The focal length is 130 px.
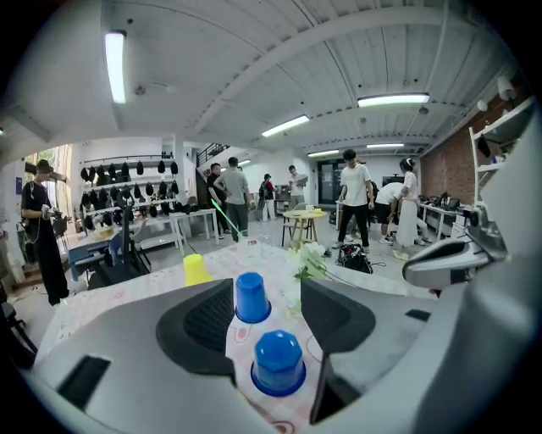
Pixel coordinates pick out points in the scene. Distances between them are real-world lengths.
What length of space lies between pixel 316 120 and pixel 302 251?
377.0 cm

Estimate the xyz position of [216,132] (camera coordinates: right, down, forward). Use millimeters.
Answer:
(-1588, -2531, 3253)

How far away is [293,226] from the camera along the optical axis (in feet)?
6.800

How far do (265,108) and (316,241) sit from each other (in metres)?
2.917

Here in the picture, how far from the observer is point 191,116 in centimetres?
221.7

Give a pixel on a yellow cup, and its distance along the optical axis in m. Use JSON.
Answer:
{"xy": [196, 268], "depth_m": 0.273}

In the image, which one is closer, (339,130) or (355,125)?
(355,125)

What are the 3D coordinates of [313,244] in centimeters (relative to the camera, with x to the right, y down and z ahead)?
(10.9, 6.7, 30.6)

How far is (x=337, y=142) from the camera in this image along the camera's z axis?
13.776 ft

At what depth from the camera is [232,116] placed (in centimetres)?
255.2

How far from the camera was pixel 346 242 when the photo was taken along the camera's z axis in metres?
2.475

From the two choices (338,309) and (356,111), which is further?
(356,111)

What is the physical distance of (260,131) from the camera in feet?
11.580

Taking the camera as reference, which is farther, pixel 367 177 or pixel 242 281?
pixel 367 177

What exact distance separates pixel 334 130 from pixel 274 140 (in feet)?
6.652

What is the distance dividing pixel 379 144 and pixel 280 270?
5.108m

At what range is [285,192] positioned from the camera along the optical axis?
199.77 inches

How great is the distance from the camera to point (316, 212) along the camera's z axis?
1.691 metres
